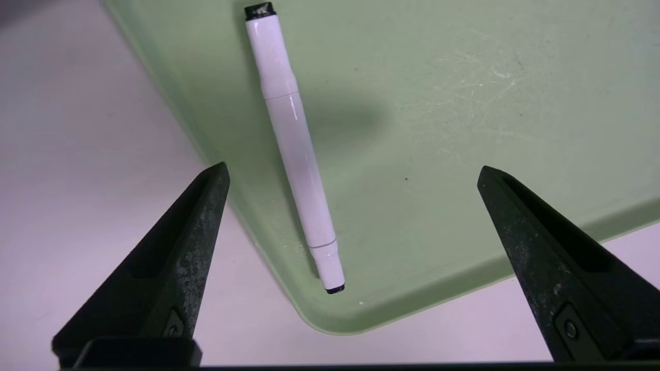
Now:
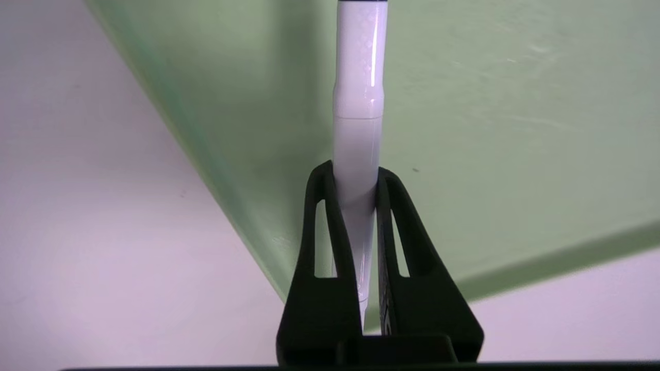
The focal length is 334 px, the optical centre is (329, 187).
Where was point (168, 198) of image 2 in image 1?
hidden
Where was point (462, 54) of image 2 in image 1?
[441, 81]
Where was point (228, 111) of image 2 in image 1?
[244, 133]
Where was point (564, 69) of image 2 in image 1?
[523, 91]
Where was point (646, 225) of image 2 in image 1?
[601, 219]
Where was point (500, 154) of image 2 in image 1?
[477, 163]
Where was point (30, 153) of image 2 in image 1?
[61, 177]
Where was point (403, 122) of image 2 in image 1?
[395, 138]
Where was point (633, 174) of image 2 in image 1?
[586, 176]
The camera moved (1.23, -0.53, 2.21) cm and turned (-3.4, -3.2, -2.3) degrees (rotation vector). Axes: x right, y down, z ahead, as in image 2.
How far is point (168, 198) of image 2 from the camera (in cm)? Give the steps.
Same point in image 1: hidden, so can't triangulate
Depth ≈ 16.6 cm
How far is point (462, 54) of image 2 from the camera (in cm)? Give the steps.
Same point in image 1: (441, 81)
Lens distortion: small
With the camera's turn undone = (441, 81) rotated by (3.4, 3.2, 2.3) degrees = (470, 61)
Parallax in x = 470 - 462 = 8 px, too small to triangulate
Depth ≈ 13.6 cm
